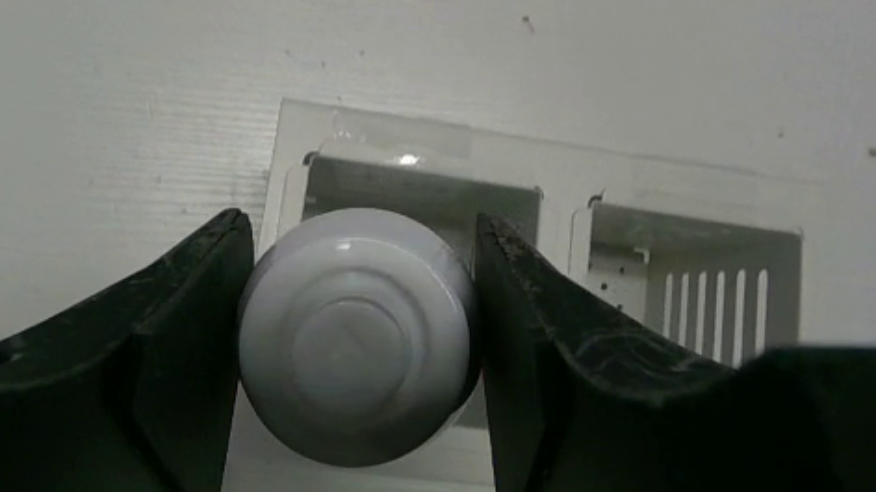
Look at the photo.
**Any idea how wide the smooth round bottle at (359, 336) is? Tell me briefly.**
That'd be about 4.0 centimeters.

